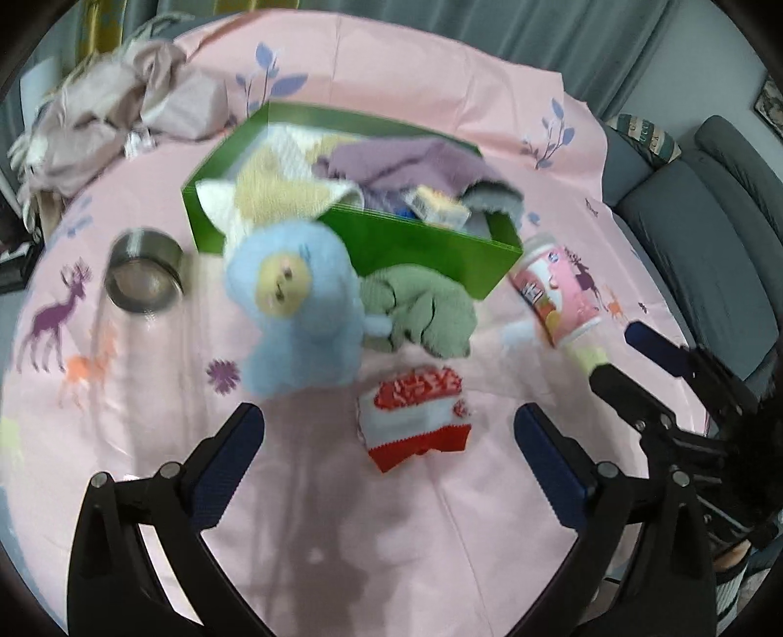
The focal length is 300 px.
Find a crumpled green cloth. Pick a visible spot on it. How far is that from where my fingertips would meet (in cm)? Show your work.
Where the fingertips would meet: at (391, 399), depth ~ 13.1 cm
Crumpled green cloth: at (421, 308), depth ~ 21.0 cm
Forward = object depth - fingertip depth = 21.0 - 13.1 = 7.9 cm
Right of the fingertips ~ 2.0 cm
Down from the fingertips ~ -4.3 cm
Distance = sqrt(forward**2 + right**2 + down**2) = sqrt(7.9**2 + 2.0**2 + (-4.3)**2) = 9.2 cm
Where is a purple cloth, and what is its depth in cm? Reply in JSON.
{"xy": [406, 162], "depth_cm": 25.6}
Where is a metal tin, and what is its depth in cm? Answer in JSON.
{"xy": [145, 276], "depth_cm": 15.5}
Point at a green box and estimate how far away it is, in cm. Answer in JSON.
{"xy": [416, 245], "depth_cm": 21.6}
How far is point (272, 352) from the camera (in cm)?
13.6
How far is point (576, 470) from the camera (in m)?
0.064
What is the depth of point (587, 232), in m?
0.449
